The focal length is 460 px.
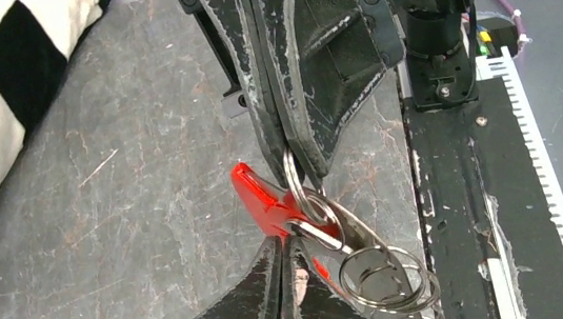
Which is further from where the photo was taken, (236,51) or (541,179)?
(541,179)

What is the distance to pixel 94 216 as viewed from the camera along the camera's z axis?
1.796 ft

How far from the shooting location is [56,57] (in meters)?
0.702

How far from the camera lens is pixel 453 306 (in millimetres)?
382

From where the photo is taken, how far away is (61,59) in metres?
0.716

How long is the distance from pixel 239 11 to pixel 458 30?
0.460 m

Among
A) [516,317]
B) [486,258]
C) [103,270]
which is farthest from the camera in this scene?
[103,270]

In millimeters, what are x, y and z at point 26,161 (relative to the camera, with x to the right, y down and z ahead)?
(-355, 4, 637)

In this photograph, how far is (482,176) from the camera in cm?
44.6

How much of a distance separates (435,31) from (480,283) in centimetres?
27.9

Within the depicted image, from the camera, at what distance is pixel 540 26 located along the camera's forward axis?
546mm

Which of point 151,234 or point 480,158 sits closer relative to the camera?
point 480,158

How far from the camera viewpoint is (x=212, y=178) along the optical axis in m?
0.536

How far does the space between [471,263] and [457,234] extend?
31 millimetres

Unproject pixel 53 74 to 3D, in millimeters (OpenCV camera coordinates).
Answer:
(-343, -127, 695)

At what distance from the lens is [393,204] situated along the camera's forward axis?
455 mm

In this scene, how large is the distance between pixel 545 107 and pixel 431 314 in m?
0.257

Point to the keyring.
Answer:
[382, 277]
